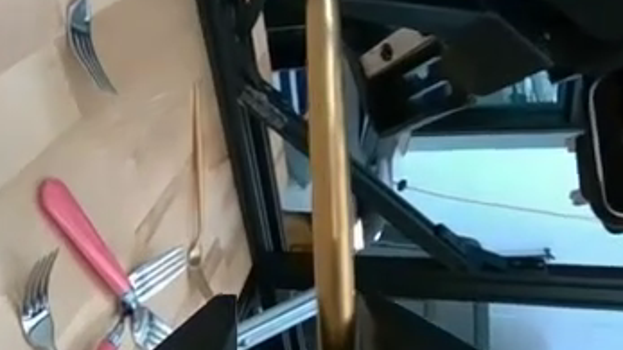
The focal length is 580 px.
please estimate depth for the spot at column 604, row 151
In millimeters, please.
174 millimeters
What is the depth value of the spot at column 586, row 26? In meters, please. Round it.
0.14 meters
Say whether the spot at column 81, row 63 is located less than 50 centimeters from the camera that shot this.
yes
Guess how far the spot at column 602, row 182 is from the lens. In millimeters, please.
173 millimeters
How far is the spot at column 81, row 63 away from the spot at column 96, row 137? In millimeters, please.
44 millimeters
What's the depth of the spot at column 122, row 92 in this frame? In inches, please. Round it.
15 inches
